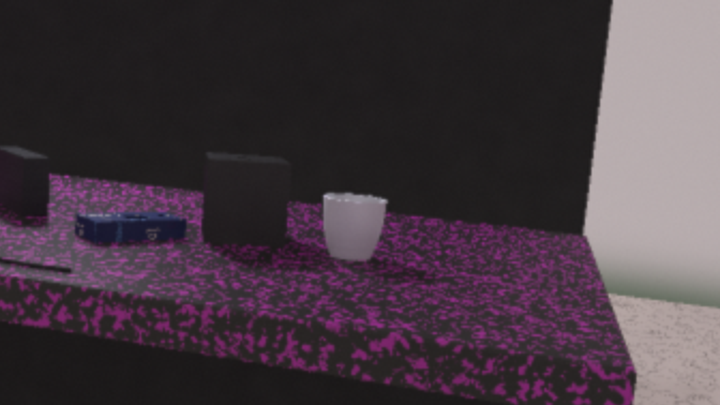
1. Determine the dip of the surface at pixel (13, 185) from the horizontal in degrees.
90
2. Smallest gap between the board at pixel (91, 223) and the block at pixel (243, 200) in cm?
1.5
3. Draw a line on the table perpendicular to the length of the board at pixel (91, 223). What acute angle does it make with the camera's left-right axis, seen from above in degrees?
49
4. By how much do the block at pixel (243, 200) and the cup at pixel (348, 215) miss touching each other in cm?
3.2
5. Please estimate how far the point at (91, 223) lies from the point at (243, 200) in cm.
12.3
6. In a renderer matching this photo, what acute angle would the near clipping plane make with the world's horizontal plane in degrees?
83
